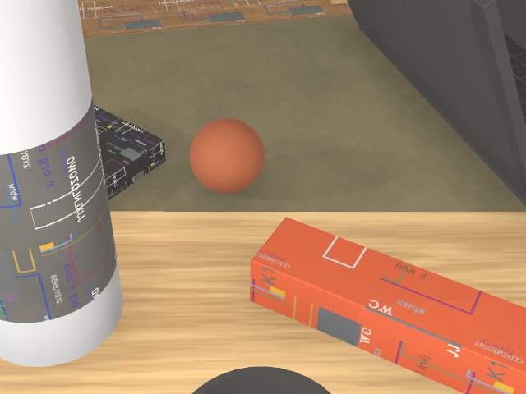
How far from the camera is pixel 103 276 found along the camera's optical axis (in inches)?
16.23

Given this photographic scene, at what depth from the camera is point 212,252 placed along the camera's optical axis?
0.50 metres

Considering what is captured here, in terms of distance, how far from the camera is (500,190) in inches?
22.05

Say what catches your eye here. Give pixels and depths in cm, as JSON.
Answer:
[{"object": "ball", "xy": [227, 155], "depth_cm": 51.1}]

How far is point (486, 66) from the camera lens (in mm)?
447

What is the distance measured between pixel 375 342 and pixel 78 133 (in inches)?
8.30

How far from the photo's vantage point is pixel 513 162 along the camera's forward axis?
511 millimetres

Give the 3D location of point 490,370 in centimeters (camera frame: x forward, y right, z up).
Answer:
(39.4, 12.4, -9.5)

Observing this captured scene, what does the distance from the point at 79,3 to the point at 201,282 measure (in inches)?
88.50

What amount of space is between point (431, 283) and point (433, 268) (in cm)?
6.4

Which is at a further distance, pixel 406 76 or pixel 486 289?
pixel 406 76

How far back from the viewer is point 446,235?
0.52m

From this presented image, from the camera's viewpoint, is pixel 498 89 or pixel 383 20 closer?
pixel 498 89

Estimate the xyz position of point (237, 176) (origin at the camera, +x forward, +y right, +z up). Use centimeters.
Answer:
(51.7, -1.8, 1.5)

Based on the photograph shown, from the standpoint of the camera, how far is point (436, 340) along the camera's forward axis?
40.1cm

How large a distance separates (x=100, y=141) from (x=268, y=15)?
2.02 m

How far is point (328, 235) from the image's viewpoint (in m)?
0.46

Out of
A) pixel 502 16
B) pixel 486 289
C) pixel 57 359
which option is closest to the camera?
pixel 57 359
